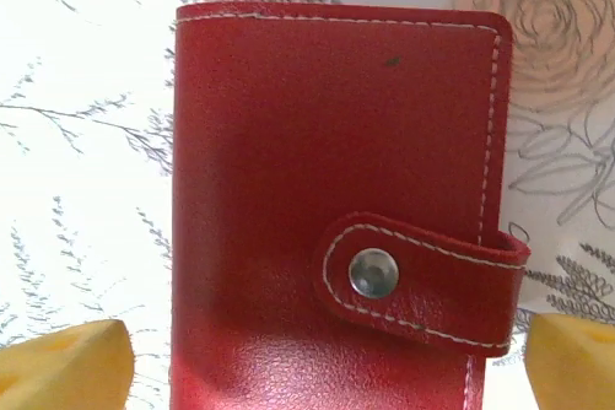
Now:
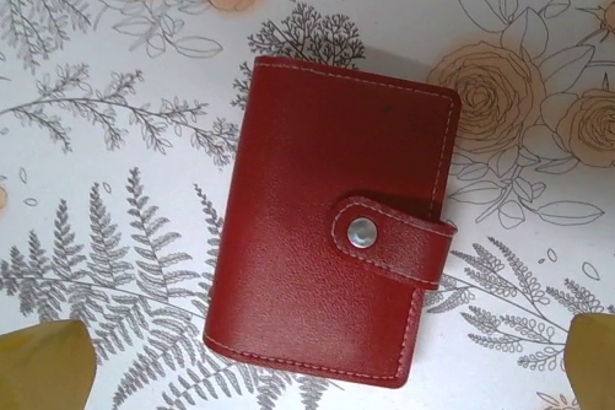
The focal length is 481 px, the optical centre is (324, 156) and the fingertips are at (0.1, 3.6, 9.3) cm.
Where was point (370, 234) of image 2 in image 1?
[386, 275]
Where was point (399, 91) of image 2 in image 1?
[407, 29]
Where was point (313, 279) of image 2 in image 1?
[305, 355]
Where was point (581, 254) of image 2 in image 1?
out of view
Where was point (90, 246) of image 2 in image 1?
[22, 301]
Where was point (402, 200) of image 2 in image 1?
[431, 211]
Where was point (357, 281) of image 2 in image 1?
[375, 352]
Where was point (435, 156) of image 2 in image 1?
[479, 129]
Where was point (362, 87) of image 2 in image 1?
[346, 31]
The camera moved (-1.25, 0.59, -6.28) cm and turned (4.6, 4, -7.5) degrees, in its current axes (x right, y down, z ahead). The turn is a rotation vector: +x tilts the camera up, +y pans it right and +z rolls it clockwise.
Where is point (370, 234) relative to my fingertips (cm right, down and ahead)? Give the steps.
In image 1: (386, 275)
Lens distortion: small
Without the rotation = (386, 275) rotated by (-4.6, -4, 7.5) degrees = (334, 321)
Disparity in y = 321 - 234 = 87 px
Pixels from centre = 321 - 156 = 165 px
Depth = (focal length · move down - pixels from centre · move ahead) / disparity = (481 · 0.59 - 165 · (-6.28)) / 87 = (283.79 - (-1036.2)) / 87 = 1319.99 / 87 = 15.2 cm
Right of the camera = (x - centre x) · depth / focal length = (370 - 324) · 15.2 / 481 = 1.5 cm
Down from the camera = (y - centre y) · depth / focal length = (234 - 156) · 15.2 / 481 = 2.5 cm
Offset = (right, down, depth) - fingertips = (1.5, 2.5, 15.2) - (0.1, 3.6, 9.3) = (1.4, -1.1, 5.9) cm
Between the fingers? no
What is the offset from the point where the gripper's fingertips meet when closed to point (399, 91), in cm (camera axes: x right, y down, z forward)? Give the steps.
In image 1: (407, 29)
Lens distortion: small
Without the rotation = (407, 29) rotated by (-4.6, -4, 7.5) degrees = (385, 80)
Disparity in x = 385 - 399 = -14 px
Pixels from centre = 385 - 324 = 61 px
Depth = (focal length · move right - pixels from centre · move ahead) / disparity = (481 · (-1.25) - 61 · (-6.28)) / (-14) = (-601.25 - (-383.08)) / (-14) = -218.17 / (-14) = 15.6 cm
Right of the camera = (x - centre x) · depth / focal length = (399 - 324) · 15.6 / 481 = 2.4 cm
Down from the camera = (y - centre y) · depth / focal length = (91 - 156) · 15.6 / 481 = -2.1 cm
Offset = (right, down, depth) - fingertips = (2.4, -2.1, 15.6) - (0.1, 3.6, 9.3) = (2.3, -5.7, 6.3) cm
Between the fingers? no
